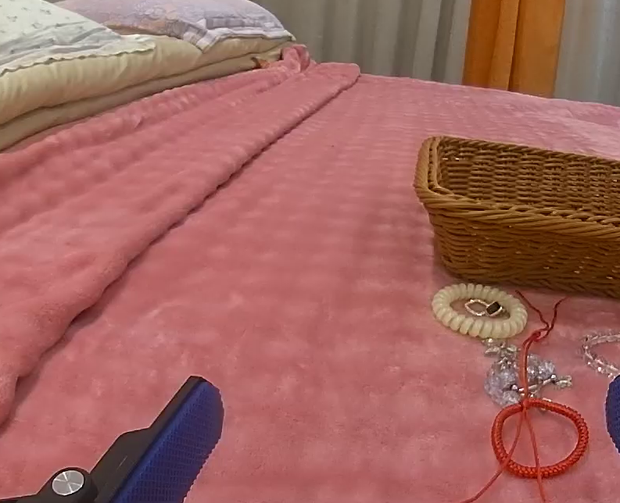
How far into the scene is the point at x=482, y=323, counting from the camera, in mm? about 246 millimetres
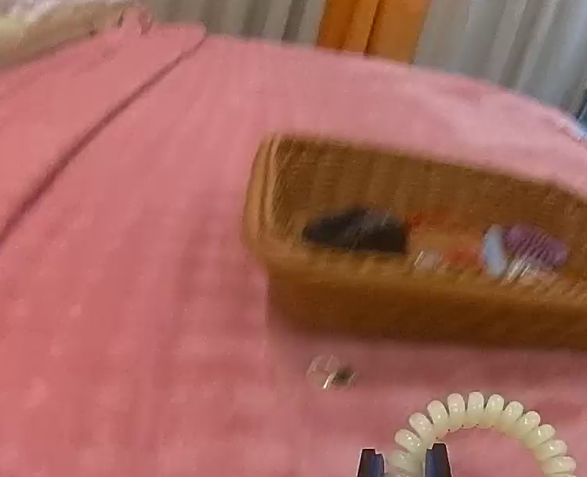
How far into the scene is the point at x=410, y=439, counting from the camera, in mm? about 115 millimetres
